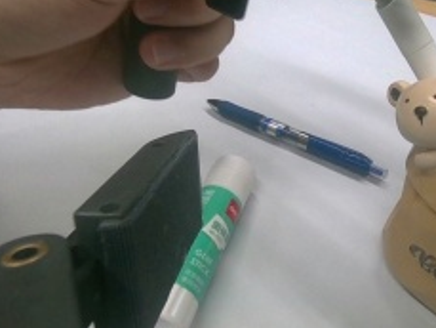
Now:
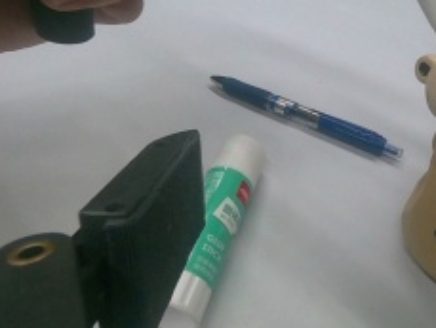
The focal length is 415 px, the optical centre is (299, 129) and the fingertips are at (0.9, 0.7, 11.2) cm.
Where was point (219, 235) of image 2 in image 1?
[208, 250]
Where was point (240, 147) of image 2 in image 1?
[232, 167]
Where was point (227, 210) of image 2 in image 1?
[216, 227]
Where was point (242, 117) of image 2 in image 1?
[236, 139]
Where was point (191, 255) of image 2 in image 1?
[180, 269]
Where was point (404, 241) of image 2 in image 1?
[383, 256]
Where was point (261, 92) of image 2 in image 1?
[254, 115]
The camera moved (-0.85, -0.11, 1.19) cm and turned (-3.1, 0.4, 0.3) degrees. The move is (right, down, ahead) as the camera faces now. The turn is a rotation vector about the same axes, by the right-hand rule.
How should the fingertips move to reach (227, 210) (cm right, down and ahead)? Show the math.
In image 1: (216, 227)
Lens distortion: small
Without the rotation = (216, 227) rotated by (3.1, -0.4, -0.3) degrees = (214, 204)
Disparity in x = 214 − 227 = -13 px
Pixels from centre = 214 − 299 = -85 px
Depth = (focal length × move right − pixels from centre × move ahead) / disparity = (415 × (-0.85) − (-85) × 1.19) / (-13) = (-352.75 − (-101.15)) / (-13) = -251.6 / (-13) = 19.4 cm
Right of the camera = (x − centre x) × depth / focal length = (227 − 299) × 19.4 / 415 = -3.4 cm
Down from the camera = (y − centre y) × depth / focal length = (210 − 129) × 19.4 / 415 = 3.8 cm
From the fingertips = (right, down, depth) − fingertips = (-3.4, 3.8, 19.4) − (0.9, 0.7, 11.2) = (-4.3, 3.1, 8.2) cm
If I closed now, would that point be between the fingertips? no
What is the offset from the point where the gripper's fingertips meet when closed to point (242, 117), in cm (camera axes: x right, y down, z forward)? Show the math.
In image 1: (236, 139)
Lens distortion: small
Without the rotation = (236, 139) rotated by (3.1, -0.4, -0.3) degrees = (233, 117)
Disparity in x = 233 − 242 = -9 px, too small to triangulate
Depth by eye ≈ 27.7 cm
Right of the camera = (x − centre x) × depth / focal length = (242 − 299) × 27.7 / 415 = -3.8 cm
Down from the camera = (y − centre y) × depth / focal length = (117 − 129) × 27.7 / 415 = -0.8 cm
From the fingertips = (right, down, depth) − fingertips = (-3.8, -0.8, 27.7) − (0.9, 0.7, 11.2) = (-4.7, -1.5, 16.5) cm
If I closed now, would that point be between the fingertips? no
